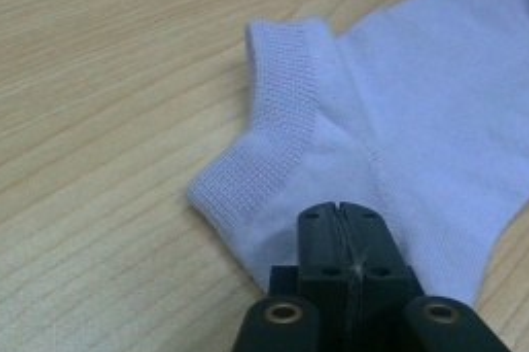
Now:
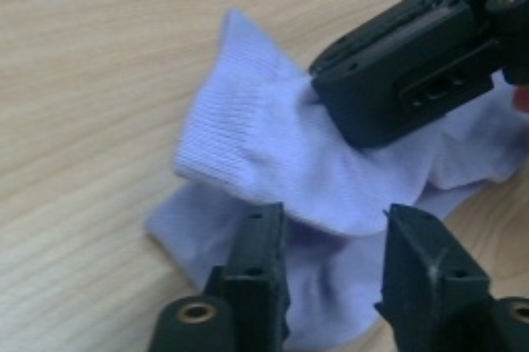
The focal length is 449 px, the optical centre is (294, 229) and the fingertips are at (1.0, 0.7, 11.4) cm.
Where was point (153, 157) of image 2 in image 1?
[187, 124]
